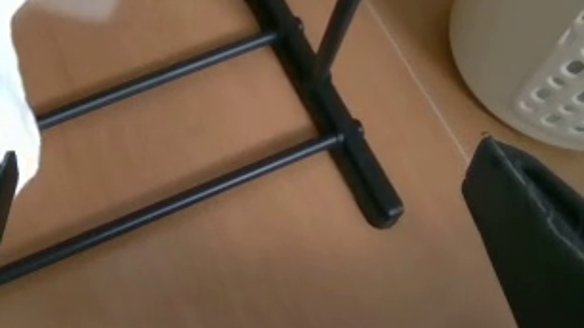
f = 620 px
- depth of the surface at x=226, y=163: 30.7 in.
- the surface at x=117, y=227 distance to camera: 27.6 in.
- depth at the surface at x=212, y=18: 34.0 in.
- camera range to the surface at x=329, y=288: 29.1 in.
- the surface at x=344, y=319 depth value: 28.6 in.
- the surface at x=35, y=205 depth (from camera): 28.3 in.
- the surface at x=344, y=319 to the surface at x=226, y=163 straight line: 9.2 in.
